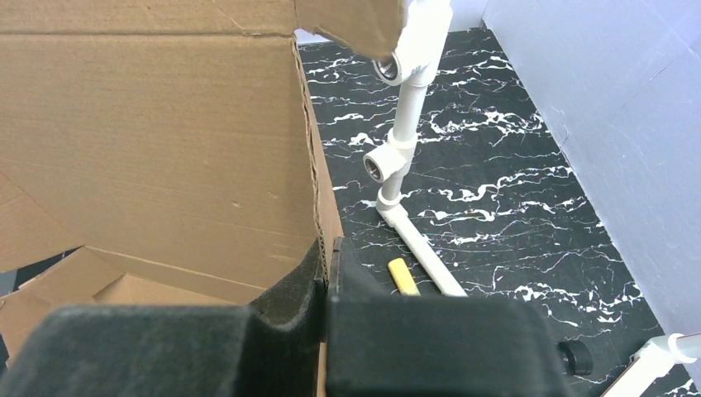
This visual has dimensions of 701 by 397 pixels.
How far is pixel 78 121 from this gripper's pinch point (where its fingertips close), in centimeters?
12.5

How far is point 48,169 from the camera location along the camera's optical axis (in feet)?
0.621

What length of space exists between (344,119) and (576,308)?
46.5 cm

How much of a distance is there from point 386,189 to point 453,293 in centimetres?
16.5

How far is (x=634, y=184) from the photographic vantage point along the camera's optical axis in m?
0.508

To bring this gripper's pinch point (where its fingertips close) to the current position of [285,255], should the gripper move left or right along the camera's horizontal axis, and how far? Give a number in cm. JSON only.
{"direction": "left", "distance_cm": 2.9}

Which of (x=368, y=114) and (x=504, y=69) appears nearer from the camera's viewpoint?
(x=368, y=114)

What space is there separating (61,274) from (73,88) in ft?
0.622

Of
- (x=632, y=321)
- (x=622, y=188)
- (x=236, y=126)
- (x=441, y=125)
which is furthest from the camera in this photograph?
(x=441, y=125)

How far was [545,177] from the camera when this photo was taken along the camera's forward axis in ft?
1.973

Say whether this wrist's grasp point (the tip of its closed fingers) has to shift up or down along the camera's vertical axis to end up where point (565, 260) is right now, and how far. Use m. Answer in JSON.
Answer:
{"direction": "down", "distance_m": 0.069}

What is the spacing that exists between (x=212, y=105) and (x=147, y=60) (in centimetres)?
2.6

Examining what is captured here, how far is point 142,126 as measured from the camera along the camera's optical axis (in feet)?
0.494

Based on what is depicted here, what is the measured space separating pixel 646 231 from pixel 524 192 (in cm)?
16.7

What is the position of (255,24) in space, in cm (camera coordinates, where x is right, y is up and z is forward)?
(-2.9, 5.4, 10.7)

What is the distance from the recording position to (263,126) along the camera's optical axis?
13.8 centimetres

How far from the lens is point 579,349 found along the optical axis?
1.436ft

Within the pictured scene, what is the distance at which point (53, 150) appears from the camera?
17.6 cm

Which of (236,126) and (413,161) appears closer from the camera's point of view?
(236,126)

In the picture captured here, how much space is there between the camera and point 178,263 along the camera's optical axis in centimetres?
23.8

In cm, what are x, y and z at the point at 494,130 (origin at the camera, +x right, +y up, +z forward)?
(26.0, 13.0, 64.6)

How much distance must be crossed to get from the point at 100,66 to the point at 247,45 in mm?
64

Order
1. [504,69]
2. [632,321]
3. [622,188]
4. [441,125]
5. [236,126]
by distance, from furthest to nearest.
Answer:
[504,69] > [441,125] > [622,188] > [632,321] > [236,126]

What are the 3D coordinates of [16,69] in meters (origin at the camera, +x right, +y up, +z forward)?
(-0.134, 0.053, 0.142)

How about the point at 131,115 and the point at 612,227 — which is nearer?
the point at 131,115

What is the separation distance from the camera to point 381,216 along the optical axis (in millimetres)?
552

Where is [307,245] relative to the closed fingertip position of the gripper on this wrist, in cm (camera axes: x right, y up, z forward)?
(-1.5, -0.5, 3.8)
